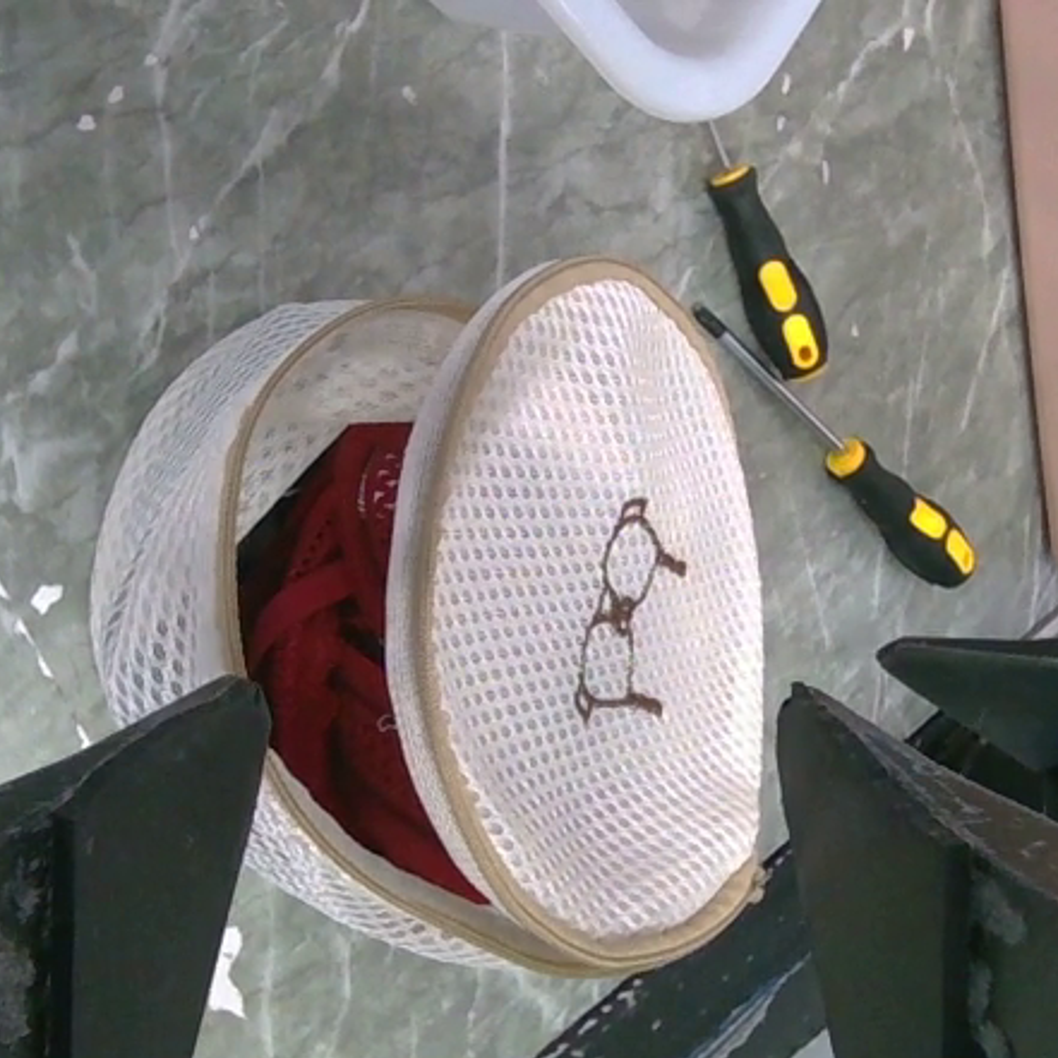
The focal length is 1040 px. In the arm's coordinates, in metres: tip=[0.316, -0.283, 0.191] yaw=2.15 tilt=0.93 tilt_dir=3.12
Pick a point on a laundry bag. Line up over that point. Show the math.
Laundry bag: at (495, 646)
Spot straight below the gripper: (280, 609)
Gap right in the picture ≈ 0.032 m
Gap up in the picture ≈ -0.006 m
Picture right, in the arm's axes = (cos(yaw), sin(yaw)) = (cos(2.15), sin(2.15)) = (-0.547, 0.837)
Picture up, in the arm's axes = (-sin(yaw), cos(yaw)) = (-0.837, -0.547)
Move = gap right × picture right + gap up × picture up = 0.032 × (-0.547, 0.837) + (-0.006) × (-0.837, -0.547) = (-0.012, 0.030) m
Target = tip + move = (0.316, -0.283) + (-0.012, 0.030) = (0.304, -0.253) m
Distance to move = √((-0.012)² + 0.030²) = 0.032 m
Lined up to begin with (within 0.02 m)? 0.032 ≥ 0.02, so no
